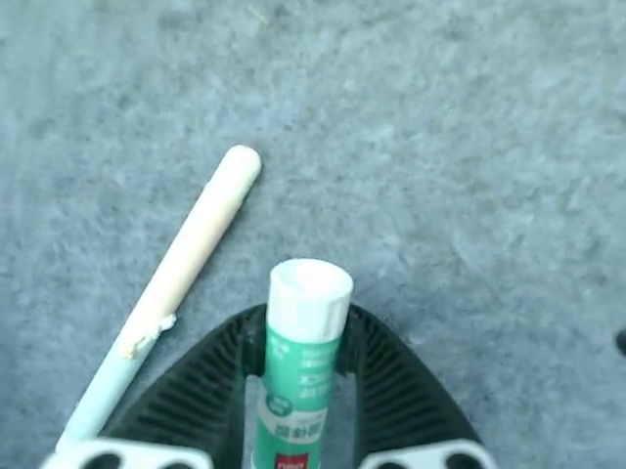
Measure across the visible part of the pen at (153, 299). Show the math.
True size ≈ 1.2 cm
Endpoints: (142, 293), (174, 312)
Size in pixels = √((174 - 142)² + (312 - 293)²) = 37 px
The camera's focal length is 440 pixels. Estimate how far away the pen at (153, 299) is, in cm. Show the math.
Depth = focal length × true size / size in pixels = 440 × 1.2 / 37 = 14.3 cm
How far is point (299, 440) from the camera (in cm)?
11.7
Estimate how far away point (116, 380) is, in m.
0.160
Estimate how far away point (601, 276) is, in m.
0.131
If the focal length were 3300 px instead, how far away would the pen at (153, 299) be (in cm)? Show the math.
Depth = focal length × true size / size in pixels = 3300 × 1.2 / 37 = 107.0 cm
